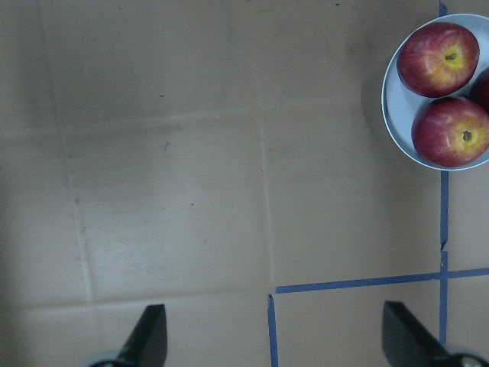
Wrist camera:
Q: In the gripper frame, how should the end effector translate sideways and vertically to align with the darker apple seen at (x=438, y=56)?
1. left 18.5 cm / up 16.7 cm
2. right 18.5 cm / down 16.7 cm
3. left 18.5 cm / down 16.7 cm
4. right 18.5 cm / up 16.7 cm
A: 4.
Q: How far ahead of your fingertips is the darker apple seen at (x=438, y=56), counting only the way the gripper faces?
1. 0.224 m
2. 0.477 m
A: 1.
